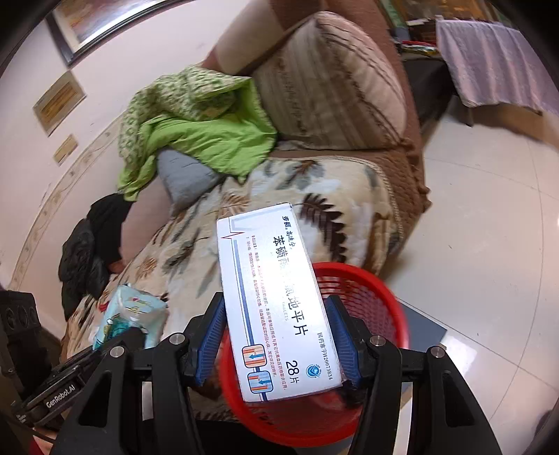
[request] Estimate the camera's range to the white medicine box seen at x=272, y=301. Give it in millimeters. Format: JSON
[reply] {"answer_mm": 105}
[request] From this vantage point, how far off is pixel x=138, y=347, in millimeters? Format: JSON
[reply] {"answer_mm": 137}
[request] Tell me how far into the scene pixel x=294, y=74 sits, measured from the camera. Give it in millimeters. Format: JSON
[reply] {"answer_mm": 422}
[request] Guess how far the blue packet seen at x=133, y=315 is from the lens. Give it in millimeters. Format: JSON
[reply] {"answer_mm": 141}
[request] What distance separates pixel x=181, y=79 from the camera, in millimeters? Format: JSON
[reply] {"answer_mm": 675}
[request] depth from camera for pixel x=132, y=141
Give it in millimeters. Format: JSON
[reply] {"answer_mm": 706}
